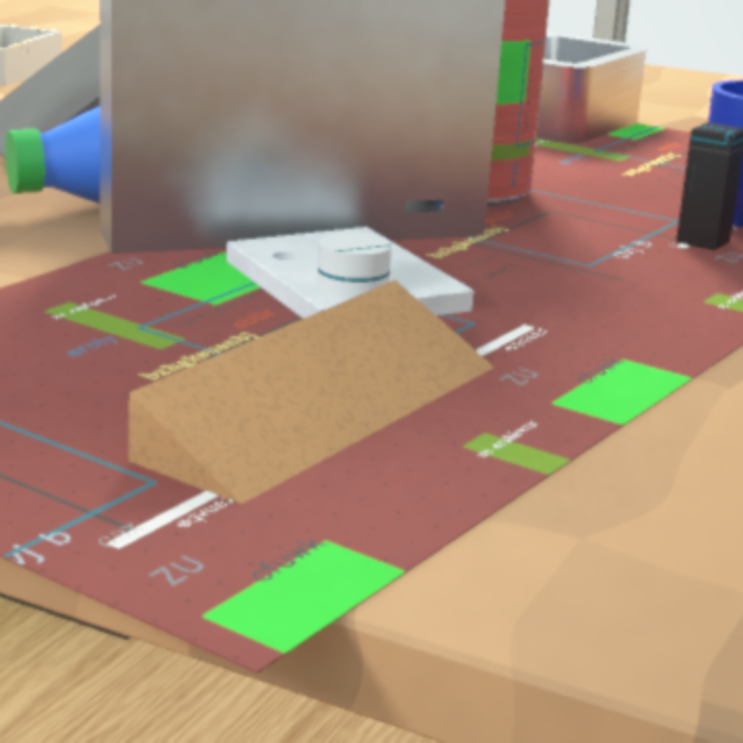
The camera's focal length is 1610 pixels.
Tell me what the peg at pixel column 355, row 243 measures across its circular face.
Roughly 0.03 m

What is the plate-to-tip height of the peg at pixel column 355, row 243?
Roughly 0.02 m

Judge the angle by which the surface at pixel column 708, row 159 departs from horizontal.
Roughly 90 degrees

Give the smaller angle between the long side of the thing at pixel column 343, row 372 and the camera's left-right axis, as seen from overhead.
Roughly 56 degrees

